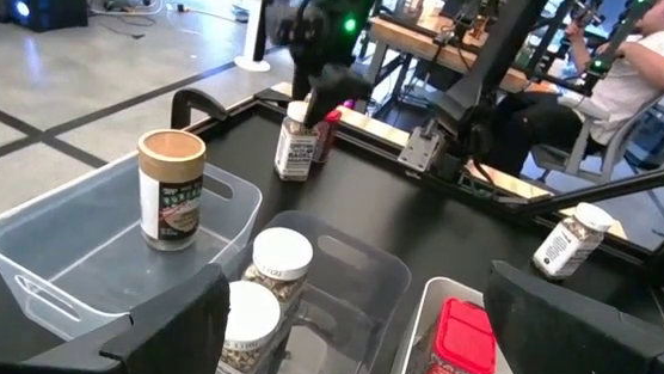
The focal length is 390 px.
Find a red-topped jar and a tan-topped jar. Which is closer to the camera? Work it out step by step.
Red-topped jar: pixel (454, 355), depth: about 30.3 cm
Tan-topped jar: pixel (170, 188), depth: about 36.3 cm
Comparison: 30.3 < 36.3
Closer: red-topped jar
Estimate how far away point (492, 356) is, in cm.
30.8
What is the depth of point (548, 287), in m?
0.087
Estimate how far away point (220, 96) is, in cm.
263.4
